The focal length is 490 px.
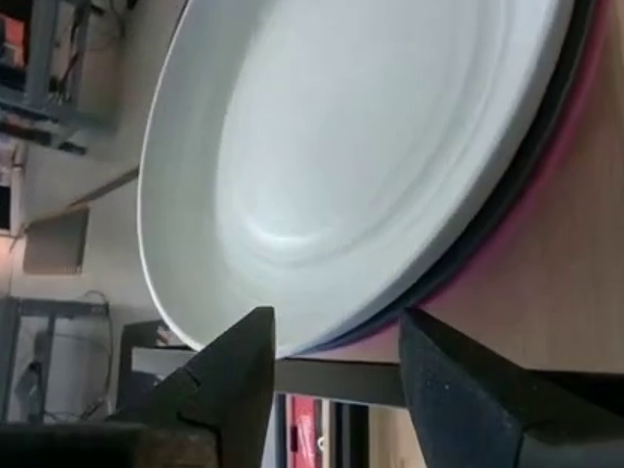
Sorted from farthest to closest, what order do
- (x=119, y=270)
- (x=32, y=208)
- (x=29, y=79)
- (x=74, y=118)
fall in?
(x=32, y=208), (x=74, y=118), (x=29, y=79), (x=119, y=270)

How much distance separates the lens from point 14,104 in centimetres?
298.9

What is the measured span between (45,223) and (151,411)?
441.8 cm

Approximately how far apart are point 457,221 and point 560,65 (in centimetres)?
4.1

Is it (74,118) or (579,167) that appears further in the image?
(74,118)

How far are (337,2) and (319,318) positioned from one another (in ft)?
0.42

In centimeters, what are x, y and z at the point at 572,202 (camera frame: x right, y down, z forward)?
(6.6, -0.8, 12.5)

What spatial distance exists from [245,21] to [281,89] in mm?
48

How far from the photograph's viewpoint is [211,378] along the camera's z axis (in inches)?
2.76

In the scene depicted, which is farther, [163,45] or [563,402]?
[163,45]

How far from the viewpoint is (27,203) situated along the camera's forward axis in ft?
14.83

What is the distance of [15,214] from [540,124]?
18.191 ft

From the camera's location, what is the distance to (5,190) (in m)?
4.74

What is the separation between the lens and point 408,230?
0.445 feet

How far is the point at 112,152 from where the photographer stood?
317.3cm

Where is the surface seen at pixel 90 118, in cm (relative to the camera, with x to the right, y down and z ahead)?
(-155.6, -81.3, 339.0)

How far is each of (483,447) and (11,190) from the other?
566.7 centimetres

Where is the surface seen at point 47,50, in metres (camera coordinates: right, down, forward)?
(-1.748, -1.210, 3.172)

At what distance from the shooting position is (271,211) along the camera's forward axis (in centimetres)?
19.5

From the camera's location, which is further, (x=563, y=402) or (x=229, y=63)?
(x=229, y=63)

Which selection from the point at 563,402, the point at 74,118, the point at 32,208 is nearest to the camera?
the point at 563,402

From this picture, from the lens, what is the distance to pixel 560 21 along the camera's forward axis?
0.341 ft

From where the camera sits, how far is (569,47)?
0.355ft
